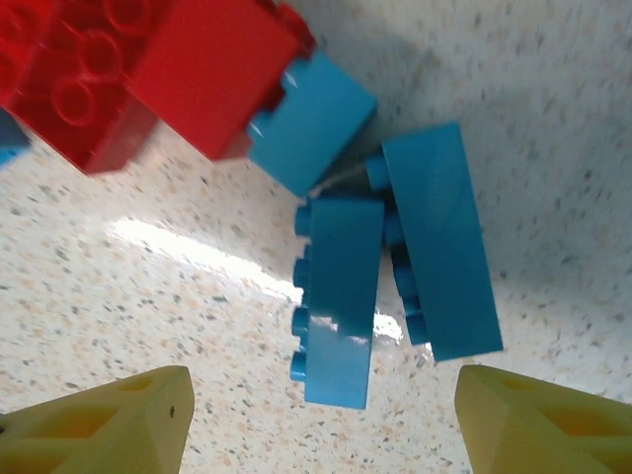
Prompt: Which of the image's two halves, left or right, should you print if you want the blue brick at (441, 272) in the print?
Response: Right.

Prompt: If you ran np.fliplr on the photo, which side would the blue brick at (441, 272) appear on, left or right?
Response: Left.

